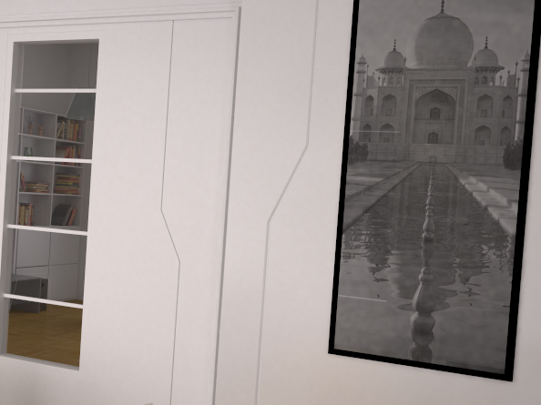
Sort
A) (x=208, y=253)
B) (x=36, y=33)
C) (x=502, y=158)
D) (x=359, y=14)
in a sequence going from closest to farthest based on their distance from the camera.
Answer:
(x=502, y=158), (x=359, y=14), (x=208, y=253), (x=36, y=33)

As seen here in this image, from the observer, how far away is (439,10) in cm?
352

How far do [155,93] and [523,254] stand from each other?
2.01 m

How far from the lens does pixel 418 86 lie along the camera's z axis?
3544 mm

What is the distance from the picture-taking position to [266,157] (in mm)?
3818

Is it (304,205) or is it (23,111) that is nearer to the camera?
(304,205)

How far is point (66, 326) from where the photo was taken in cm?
448

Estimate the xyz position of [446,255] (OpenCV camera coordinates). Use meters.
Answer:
(0.74, 0.22, 3.48)

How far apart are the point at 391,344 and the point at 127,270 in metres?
1.50

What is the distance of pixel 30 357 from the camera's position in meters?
4.58

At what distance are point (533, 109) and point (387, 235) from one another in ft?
2.56

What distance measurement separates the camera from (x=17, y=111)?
4.65 metres

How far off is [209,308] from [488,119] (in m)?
1.63

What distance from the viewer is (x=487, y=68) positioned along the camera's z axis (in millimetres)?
3438

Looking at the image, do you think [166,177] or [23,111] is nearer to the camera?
[166,177]

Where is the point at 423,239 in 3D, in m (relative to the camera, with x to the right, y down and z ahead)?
(0.65, 0.16, 3.52)

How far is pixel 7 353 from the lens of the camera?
4640 mm

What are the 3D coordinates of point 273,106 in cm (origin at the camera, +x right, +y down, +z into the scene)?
(1, -45, 381)

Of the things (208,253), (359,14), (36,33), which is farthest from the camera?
(36,33)

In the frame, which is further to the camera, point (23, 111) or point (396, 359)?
point (23, 111)

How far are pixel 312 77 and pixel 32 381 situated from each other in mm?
2358

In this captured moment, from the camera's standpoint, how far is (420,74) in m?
3.54

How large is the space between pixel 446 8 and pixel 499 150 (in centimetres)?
64
